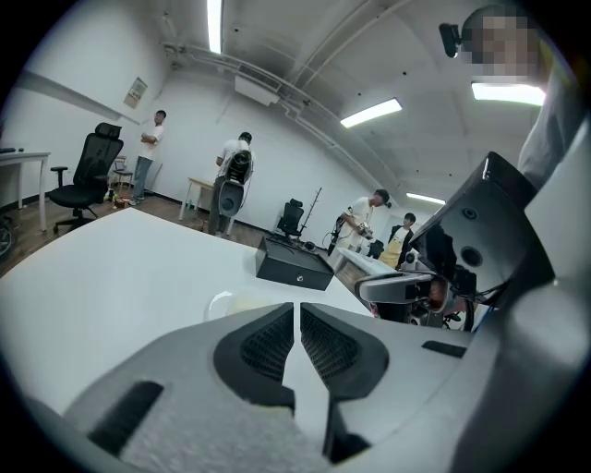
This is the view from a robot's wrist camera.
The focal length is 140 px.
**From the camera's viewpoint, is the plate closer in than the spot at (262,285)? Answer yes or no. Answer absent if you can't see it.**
Yes.

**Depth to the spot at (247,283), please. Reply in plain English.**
The camera is 0.3 meters from the spot at (247,283).

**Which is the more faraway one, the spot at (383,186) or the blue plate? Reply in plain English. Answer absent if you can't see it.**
absent

